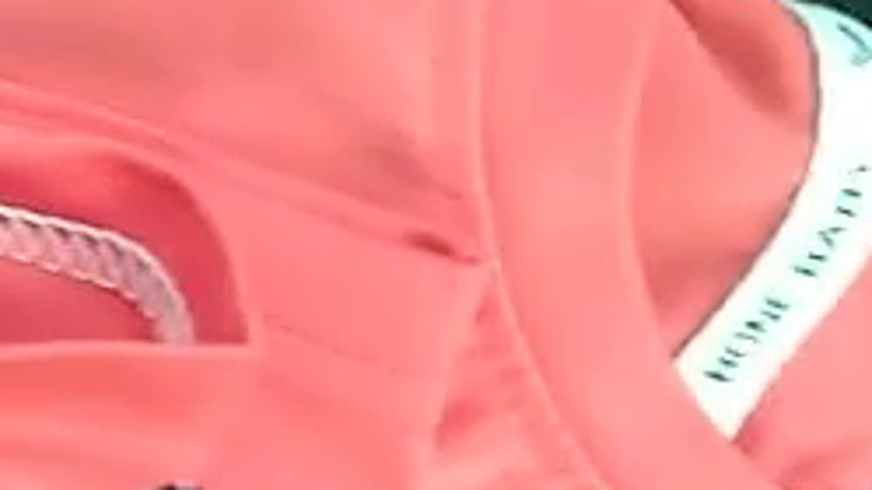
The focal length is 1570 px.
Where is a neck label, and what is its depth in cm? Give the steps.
Position in the image: (803, 253)
Opposite edges: (743, 426), (863, 27)
Apparent span = sqrt((863 - 743)^2 + (426 - 27)^2) = 417 px
Real span ≈ 4.1 cm
Depth = focal length * real span / apparent span = 1570 * 4.1 / 417 = 15.4 cm
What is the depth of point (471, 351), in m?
0.154
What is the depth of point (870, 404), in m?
0.163
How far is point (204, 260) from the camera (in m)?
0.148
